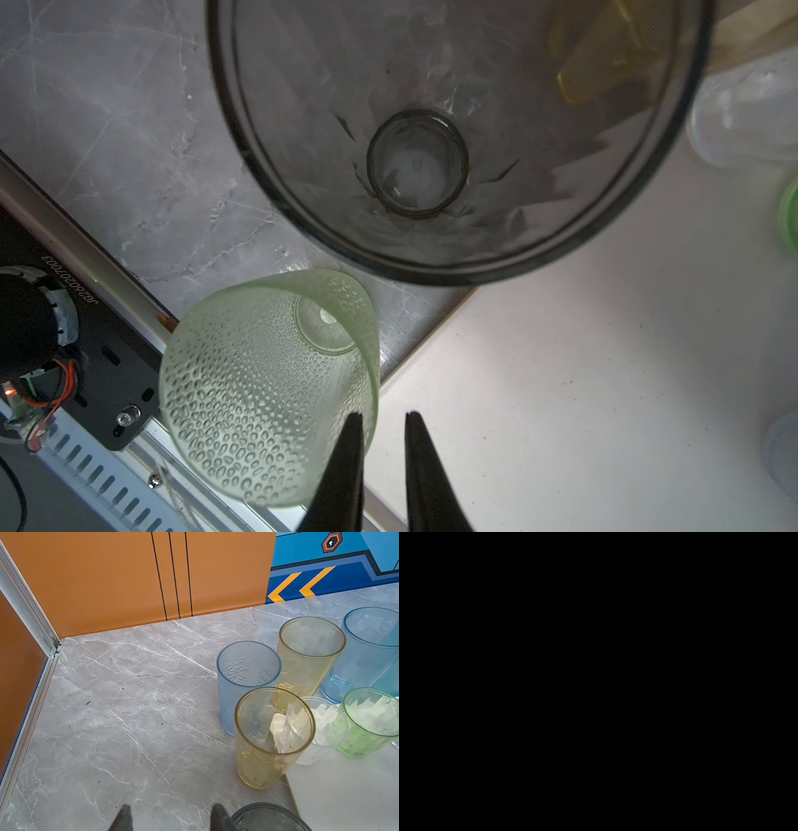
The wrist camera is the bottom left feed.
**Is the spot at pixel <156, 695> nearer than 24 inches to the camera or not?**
Yes

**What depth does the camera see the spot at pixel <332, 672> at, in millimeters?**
410 millimeters

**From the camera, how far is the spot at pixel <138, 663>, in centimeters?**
53.5 centimeters

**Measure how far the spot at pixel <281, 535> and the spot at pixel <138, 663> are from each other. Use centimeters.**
42.6 centimeters

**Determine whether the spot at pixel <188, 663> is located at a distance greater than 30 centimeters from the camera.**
Yes

